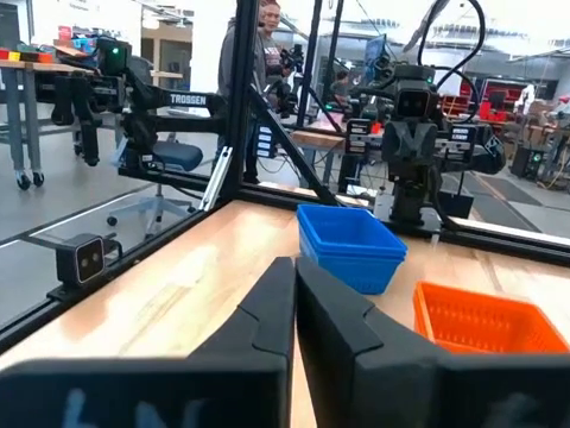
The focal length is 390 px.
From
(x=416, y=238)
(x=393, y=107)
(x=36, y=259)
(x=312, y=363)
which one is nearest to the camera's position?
(x=312, y=363)

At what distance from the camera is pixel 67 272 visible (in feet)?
1.348

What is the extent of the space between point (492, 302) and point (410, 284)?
175 mm

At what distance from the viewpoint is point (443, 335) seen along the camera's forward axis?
0.401m

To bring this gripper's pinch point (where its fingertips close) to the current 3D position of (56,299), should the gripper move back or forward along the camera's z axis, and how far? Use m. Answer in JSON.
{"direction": "forward", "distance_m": 0.288}

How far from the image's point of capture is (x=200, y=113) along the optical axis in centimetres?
98.8

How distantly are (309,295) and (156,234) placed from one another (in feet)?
1.822

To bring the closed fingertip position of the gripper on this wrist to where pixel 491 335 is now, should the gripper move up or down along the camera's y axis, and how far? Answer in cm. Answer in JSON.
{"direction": "down", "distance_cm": 10.3}

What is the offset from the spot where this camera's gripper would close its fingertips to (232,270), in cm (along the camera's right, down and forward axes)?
(-7.8, 6.1, 42.4)

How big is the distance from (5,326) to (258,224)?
1.449 feet

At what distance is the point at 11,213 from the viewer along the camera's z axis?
2869 millimetres

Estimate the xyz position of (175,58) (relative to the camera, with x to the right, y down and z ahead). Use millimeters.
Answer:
(-1431, -2012, 4833)

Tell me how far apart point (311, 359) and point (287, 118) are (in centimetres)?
267.4

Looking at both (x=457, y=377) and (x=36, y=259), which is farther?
(x=36, y=259)

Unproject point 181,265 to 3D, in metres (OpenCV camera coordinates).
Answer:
(-0.148, 0.073, 0.530)

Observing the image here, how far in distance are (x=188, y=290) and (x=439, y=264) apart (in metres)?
0.415

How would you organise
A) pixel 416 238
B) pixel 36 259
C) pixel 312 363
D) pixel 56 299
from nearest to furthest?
pixel 312 363, pixel 56 299, pixel 416 238, pixel 36 259

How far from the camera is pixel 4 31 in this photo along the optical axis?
3687mm

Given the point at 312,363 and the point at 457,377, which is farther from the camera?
the point at 312,363

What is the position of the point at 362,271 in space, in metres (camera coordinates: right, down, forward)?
(0.098, 0.073, 0.493)

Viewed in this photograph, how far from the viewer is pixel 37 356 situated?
1.085ft

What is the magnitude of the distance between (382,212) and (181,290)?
0.465m

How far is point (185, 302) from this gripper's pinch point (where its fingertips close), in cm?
36.2

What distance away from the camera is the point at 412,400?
0.045 m

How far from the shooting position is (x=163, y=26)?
15.498ft

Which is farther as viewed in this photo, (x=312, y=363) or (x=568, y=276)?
(x=568, y=276)

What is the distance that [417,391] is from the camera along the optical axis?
0.044 meters
